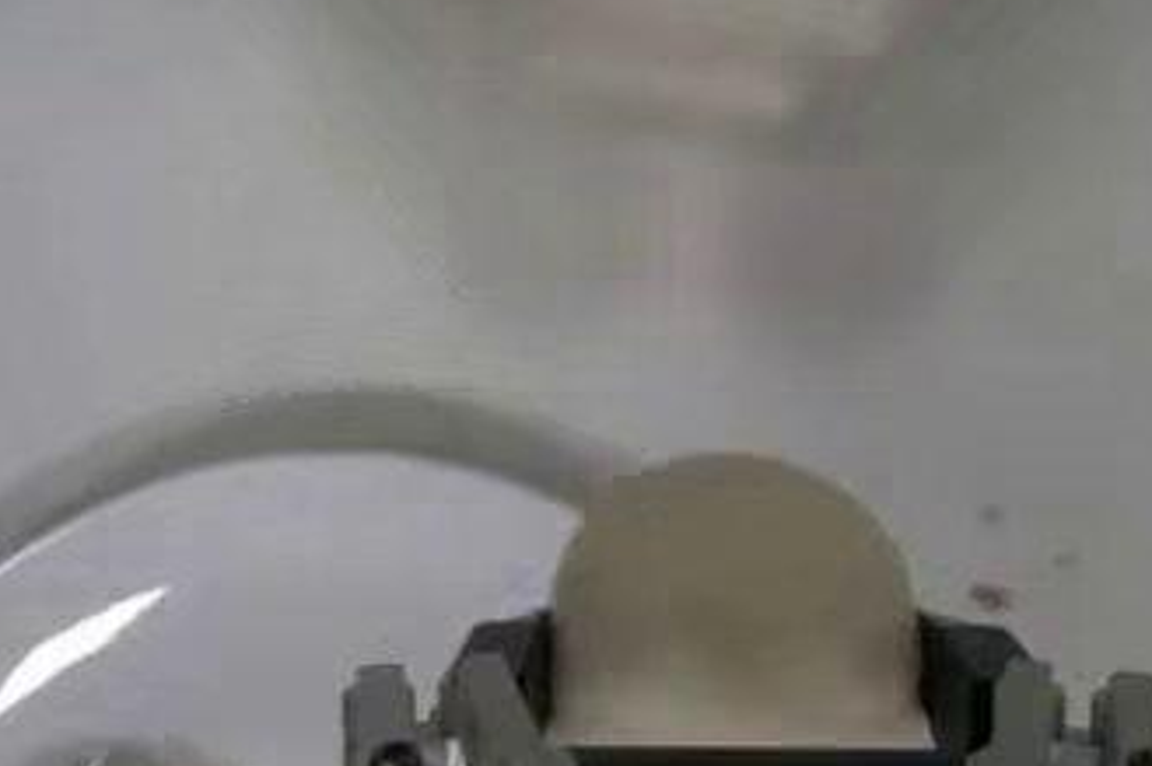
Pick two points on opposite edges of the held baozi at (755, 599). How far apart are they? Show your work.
Physical span: about 7.1 cm
Edges: (551, 599), (915, 599)
Span in the image = 915 - 551 = 364 px
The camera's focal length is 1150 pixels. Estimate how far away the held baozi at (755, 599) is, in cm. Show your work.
Depth = focal length * physical span / span in the image = 1150 * 7.1 / 364 = 22.4 cm
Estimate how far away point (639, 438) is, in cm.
40.7
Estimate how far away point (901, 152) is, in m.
0.442
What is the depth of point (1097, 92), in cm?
46.1
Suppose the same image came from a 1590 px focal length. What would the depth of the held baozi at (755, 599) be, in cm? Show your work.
Depth = focal length * physical span / span in the image = 1590 * 7.1 / 364 = 31.0 cm
